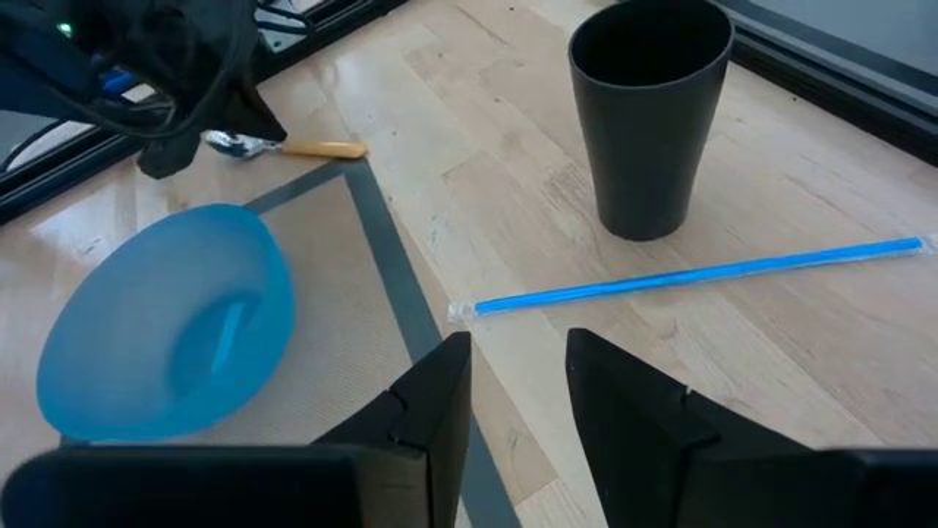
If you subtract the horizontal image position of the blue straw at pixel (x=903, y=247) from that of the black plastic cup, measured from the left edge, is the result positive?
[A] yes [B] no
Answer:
B
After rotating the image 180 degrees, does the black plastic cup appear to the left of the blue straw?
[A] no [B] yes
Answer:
A
